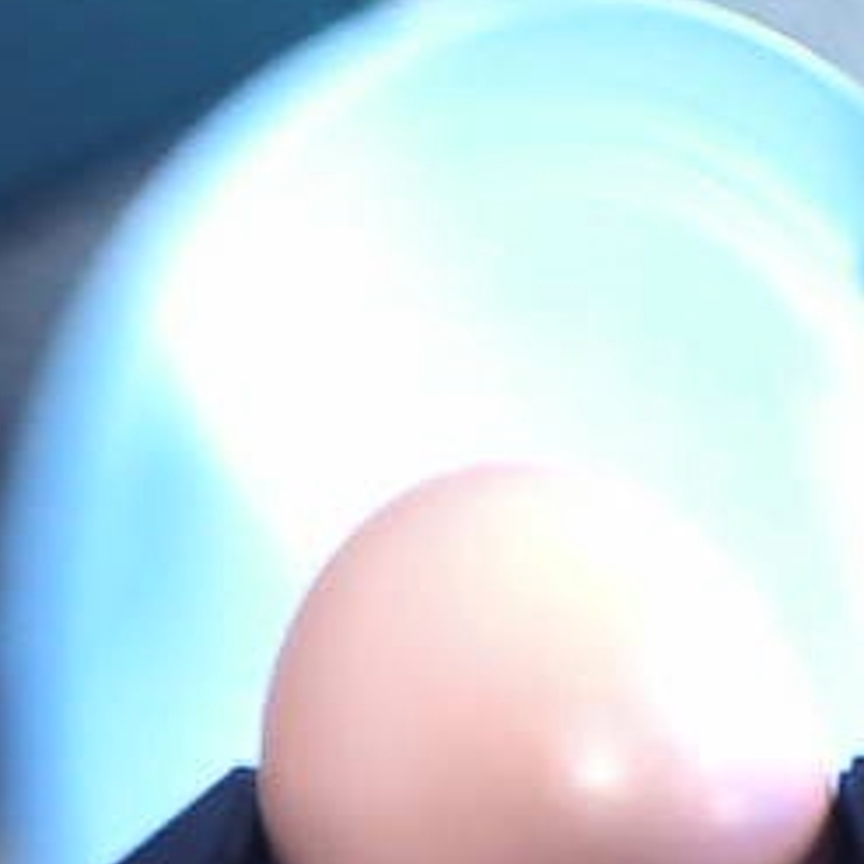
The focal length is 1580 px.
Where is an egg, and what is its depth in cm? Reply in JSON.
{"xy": [550, 757], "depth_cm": 10.2}
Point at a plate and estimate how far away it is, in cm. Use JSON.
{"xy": [575, 222], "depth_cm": 27.3}
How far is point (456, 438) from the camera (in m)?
0.26
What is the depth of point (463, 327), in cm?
26.3
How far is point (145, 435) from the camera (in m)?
0.23
